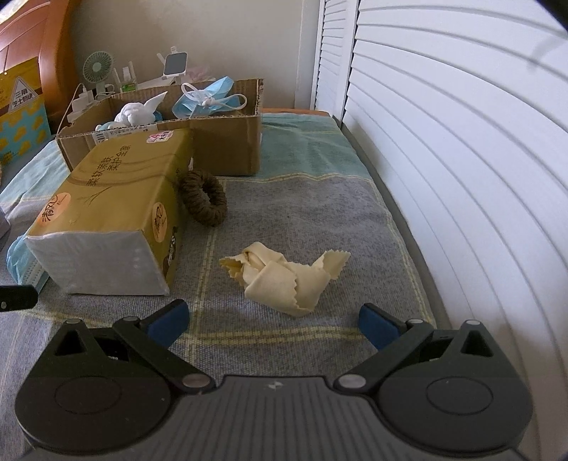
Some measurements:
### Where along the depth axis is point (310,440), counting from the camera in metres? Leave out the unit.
0.037

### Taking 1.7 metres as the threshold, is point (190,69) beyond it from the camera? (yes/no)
No.

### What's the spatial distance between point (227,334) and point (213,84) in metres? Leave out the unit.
0.238

